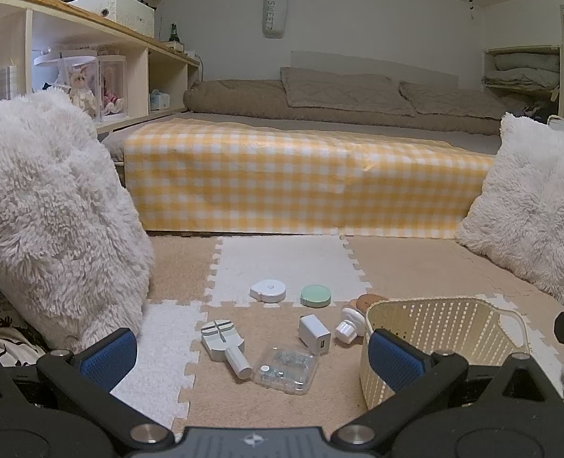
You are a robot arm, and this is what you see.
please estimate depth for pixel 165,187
About 766 millimeters from the camera.
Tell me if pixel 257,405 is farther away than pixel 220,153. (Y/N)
N.
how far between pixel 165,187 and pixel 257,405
They're about 552 millimeters apart.
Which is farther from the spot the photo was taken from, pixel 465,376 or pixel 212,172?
It would be pixel 212,172.
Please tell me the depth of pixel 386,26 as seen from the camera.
1953 millimeters, roughly.
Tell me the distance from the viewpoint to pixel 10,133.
I'd estimate 287 millimeters.
